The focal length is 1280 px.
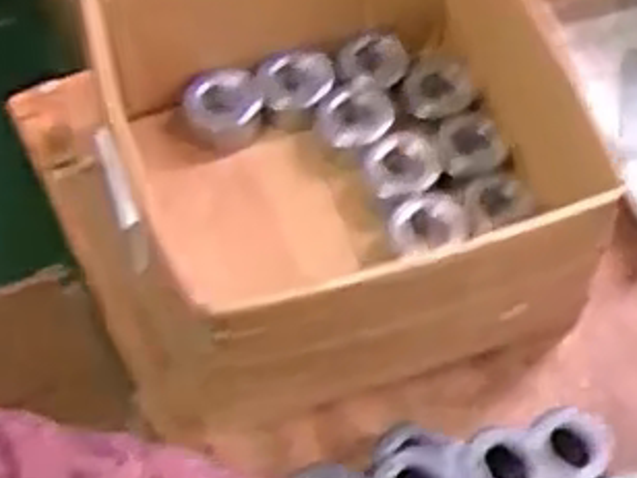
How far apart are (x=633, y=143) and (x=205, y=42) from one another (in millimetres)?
367

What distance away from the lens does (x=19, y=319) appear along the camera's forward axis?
1000 mm

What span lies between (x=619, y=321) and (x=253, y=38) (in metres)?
0.375

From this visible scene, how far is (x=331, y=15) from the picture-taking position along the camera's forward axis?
3.461 feet

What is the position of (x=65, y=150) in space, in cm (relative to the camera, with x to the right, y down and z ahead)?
(-21.0, -7.4, 109.4)

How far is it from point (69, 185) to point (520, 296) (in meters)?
0.402

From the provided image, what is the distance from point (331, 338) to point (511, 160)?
26.1cm

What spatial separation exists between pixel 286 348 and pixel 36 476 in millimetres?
373

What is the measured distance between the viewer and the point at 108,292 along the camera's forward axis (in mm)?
1033

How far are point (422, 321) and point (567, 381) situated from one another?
0.519ft

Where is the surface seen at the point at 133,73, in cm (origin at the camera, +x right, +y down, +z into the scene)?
(-14.6, -13.2, 103.8)

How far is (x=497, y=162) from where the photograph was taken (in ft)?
3.408

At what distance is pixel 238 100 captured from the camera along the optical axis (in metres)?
1.080

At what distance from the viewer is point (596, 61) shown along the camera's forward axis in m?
1.104

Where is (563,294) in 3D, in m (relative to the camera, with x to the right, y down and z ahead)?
(0.182, 0.042, 0.941)

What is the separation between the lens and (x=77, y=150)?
109.2 centimetres

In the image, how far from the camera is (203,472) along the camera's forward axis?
0.533 meters

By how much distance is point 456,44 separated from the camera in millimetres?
1058
